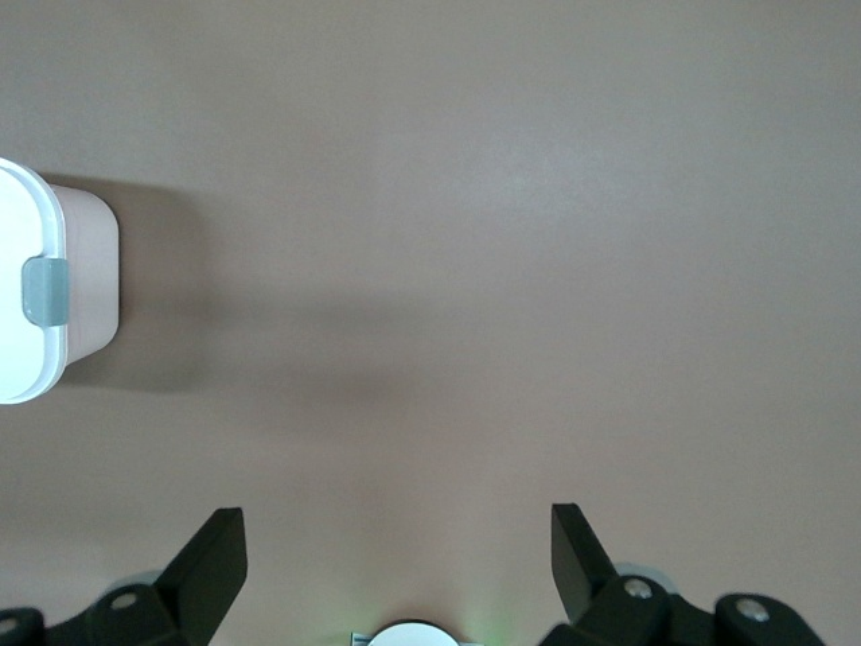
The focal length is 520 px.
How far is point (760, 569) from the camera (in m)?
0.688
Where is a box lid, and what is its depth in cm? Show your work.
Location: (34, 268)
Edges: (34, 172), (34, 396)
Apparent span = 396 - 172 = 224 px
Real span ~ 21.9 cm
Distance = focal length * real span / apparent span = 520 * 21.9 / 224 = 50.8 cm
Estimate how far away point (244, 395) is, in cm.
66.5
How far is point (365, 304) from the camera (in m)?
0.639
